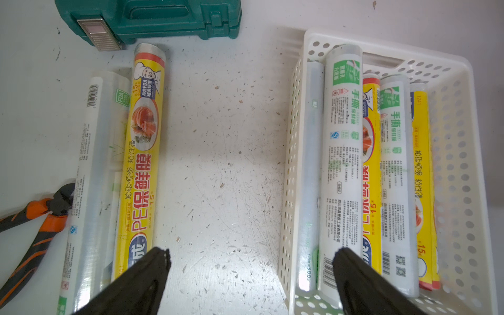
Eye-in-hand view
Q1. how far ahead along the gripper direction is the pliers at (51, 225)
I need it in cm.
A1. around 10.0 centimeters

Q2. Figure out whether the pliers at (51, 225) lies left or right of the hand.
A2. left

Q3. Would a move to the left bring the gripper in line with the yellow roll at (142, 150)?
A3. yes

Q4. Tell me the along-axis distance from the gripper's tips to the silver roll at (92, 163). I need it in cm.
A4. around 12.2 centimeters

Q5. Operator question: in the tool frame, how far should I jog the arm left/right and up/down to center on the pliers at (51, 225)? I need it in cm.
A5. 25.2 centimeters to the left, 8.4 centimeters down

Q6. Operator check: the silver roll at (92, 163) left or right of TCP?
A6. left

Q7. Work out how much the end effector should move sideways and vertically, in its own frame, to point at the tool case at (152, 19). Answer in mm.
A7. 155 millimeters to the left, 145 millimeters up

